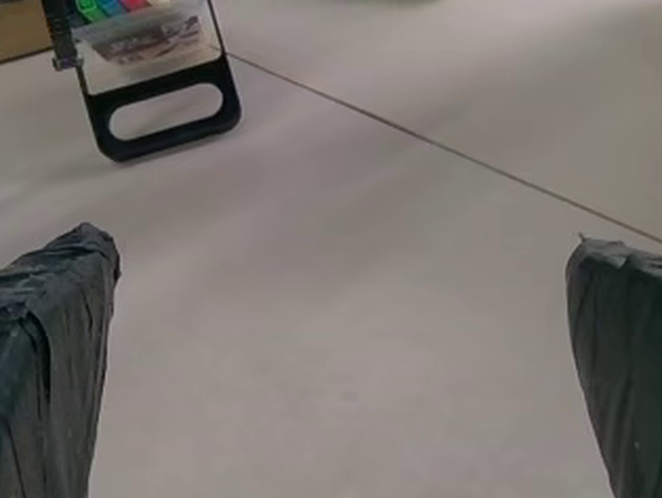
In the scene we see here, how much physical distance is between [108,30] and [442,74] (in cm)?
17.9

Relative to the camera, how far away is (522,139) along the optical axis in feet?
1.25

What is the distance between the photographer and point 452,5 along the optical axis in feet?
1.73

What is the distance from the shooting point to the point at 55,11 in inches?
13.56

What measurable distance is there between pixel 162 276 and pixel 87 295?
10.10 inches

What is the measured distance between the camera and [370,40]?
1.648ft

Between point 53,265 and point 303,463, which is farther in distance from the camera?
point 303,463

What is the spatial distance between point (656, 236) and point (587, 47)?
16.5 cm

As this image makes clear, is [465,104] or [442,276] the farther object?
[465,104]

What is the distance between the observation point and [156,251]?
14.06 inches

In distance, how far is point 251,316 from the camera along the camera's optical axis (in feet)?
1.02

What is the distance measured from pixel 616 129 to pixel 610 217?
0.07m

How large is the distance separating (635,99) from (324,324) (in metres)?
0.19

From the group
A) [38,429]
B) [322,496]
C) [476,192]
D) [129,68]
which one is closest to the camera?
[38,429]

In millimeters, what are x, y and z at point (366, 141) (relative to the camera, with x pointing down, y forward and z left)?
(-52, 402, -17)

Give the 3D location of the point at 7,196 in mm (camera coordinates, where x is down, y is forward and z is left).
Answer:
(-27, 421, 169)

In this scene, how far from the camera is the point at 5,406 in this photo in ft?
0.21

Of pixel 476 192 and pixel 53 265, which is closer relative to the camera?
pixel 53 265

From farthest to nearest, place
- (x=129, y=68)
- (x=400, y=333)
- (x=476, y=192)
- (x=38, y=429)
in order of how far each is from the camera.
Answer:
(x=129, y=68) > (x=476, y=192) > (x=400, y=333) > (x=38, y=429)

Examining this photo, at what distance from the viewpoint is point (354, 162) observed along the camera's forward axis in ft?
1.28

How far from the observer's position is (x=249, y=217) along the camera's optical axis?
1.205 feet

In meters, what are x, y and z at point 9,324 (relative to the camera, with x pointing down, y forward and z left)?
(0.007, 0.071, 0.028)

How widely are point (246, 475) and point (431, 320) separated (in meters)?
0.09
